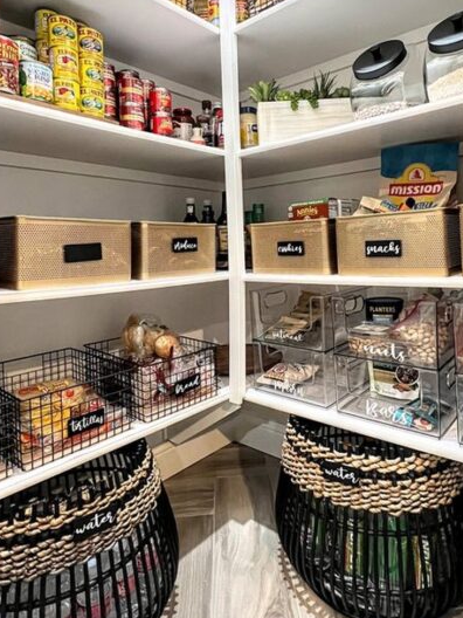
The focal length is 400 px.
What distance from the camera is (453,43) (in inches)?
31.5

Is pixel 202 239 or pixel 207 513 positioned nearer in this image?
pixel 202 239

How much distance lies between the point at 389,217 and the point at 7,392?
104 centimetres

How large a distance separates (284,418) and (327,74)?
141cm

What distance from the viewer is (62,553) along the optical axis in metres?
0.96

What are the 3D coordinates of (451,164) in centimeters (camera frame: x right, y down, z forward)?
(64, -42, 108)

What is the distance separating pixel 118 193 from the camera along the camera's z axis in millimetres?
1444

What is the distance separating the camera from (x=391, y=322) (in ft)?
3.90

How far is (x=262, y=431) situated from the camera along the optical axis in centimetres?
193

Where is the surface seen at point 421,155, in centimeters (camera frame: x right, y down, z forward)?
(56, -46, 111)

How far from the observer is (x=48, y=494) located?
1.13 meters

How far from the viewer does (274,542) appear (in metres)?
1.41

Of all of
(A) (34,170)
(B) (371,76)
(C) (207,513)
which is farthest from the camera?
(C) (207,513)

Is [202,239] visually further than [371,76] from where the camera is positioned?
Yes

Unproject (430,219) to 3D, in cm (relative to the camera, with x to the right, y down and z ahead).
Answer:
(47, -21, 90)

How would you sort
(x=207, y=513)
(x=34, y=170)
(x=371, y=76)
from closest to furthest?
(x=371, y=76)
(x=34, y=170)
(x=207, y=513)

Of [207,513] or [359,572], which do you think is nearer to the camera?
[359,572]

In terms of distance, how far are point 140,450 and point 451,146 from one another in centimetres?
123

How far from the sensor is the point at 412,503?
104 centimetres

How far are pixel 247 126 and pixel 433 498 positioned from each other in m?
1.17

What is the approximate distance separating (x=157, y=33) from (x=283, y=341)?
1.03 m

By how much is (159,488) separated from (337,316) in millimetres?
704

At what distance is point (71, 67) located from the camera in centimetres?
95
